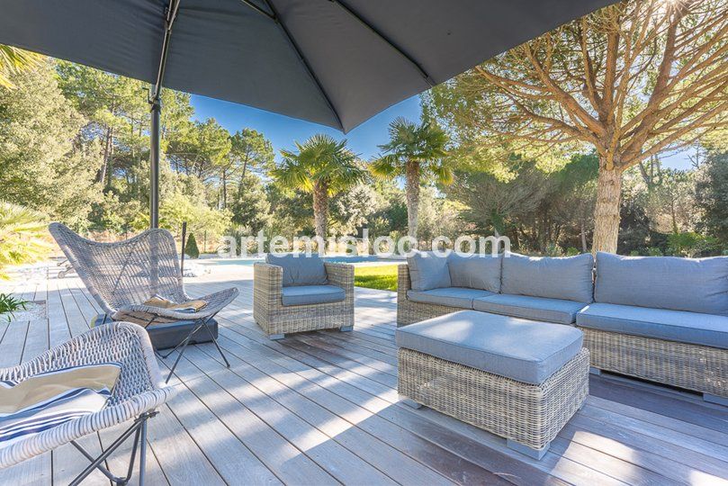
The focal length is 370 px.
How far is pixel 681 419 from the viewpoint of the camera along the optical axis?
193 centimetres

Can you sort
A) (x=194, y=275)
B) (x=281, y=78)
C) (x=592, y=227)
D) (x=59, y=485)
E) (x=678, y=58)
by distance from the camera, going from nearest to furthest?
1. (x=59, y=485)
2. (x=281, y=78)
3. (x=678, y=58)
4. (x=194, y=275)
5. (x=592, y=227)

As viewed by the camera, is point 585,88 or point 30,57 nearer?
point 30,57

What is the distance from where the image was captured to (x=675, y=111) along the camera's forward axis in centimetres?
574

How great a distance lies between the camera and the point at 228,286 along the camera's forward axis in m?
6.64

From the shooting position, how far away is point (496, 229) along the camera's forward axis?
551 inches

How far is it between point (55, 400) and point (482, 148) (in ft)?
22.0

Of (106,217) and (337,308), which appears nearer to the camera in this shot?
(337,308)

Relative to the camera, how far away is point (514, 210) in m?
13.7

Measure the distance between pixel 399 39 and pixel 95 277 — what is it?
2.54 meters

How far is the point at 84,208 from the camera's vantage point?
553 inches

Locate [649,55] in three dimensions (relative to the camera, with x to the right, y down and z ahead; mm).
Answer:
(4146, -2727, 5340)

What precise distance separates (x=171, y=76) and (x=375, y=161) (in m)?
6.78

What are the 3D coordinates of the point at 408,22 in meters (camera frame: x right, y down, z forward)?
(0.21, -1.05, 1.75)

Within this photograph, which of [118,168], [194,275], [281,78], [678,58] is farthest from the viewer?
[118,168]

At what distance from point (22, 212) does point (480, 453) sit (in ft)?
18.7

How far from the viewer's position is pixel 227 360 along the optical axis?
2773mm

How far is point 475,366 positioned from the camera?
5.80ft

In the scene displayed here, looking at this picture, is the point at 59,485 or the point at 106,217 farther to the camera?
the point at 106,217

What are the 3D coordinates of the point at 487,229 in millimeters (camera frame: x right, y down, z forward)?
(5065, -536, 15094)

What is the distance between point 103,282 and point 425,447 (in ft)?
8.06

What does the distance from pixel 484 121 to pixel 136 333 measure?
634cm

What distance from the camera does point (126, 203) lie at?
16438mm
